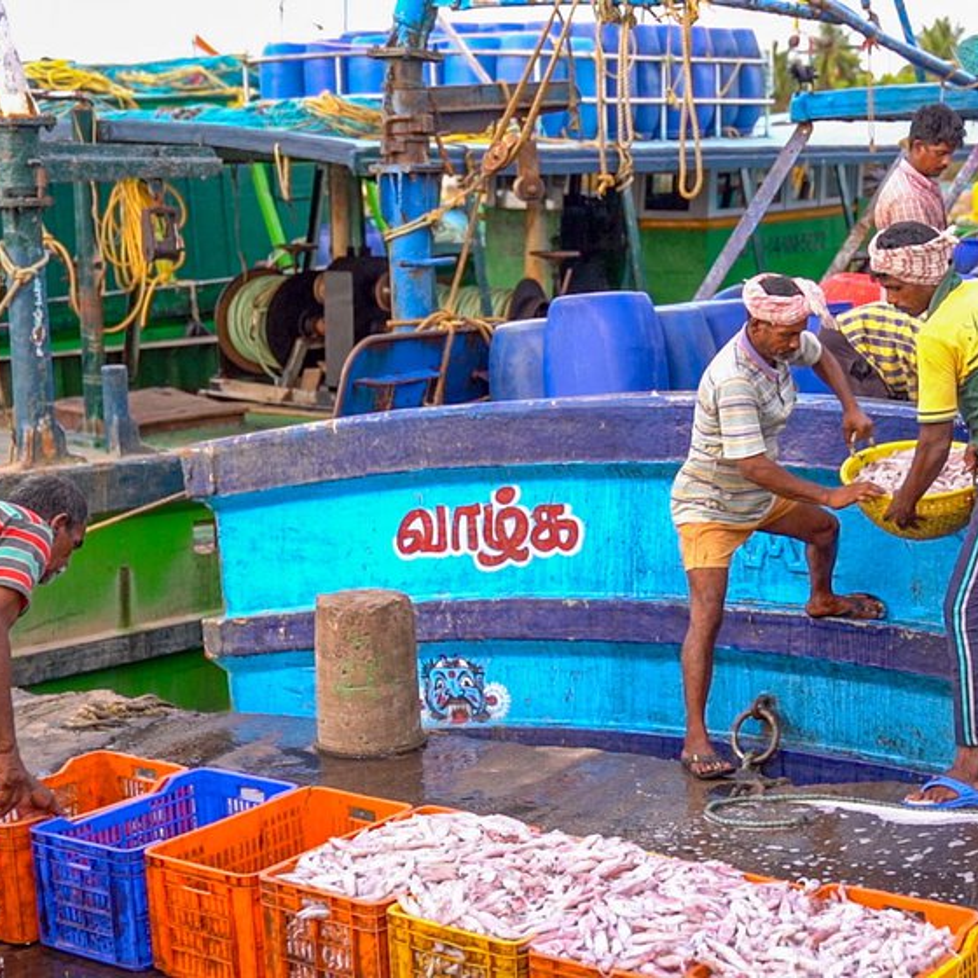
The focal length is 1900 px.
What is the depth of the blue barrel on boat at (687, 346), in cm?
818.8
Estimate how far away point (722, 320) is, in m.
8.547
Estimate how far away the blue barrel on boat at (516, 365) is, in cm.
837.5
